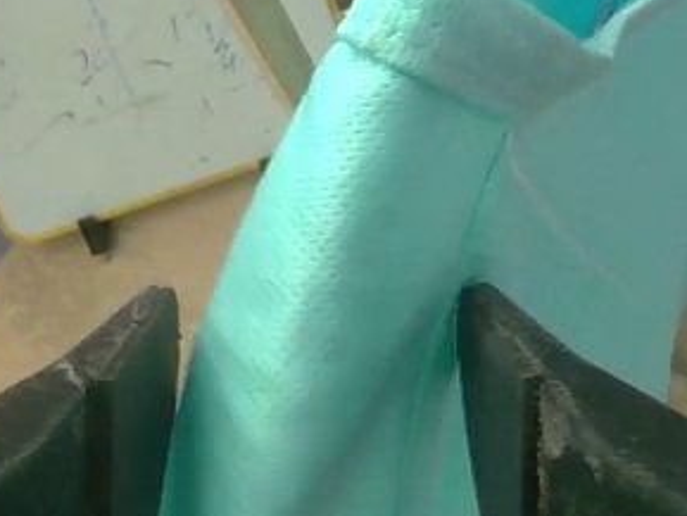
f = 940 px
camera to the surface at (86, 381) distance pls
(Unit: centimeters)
10.1cm.
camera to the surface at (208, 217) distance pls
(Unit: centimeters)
70.2cm.
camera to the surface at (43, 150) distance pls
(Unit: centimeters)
68.1cm.
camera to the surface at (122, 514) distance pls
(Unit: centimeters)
10.5cm.
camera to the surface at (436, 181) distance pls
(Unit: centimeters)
12.6cm.
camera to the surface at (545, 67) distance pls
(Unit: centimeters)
13.4cm.
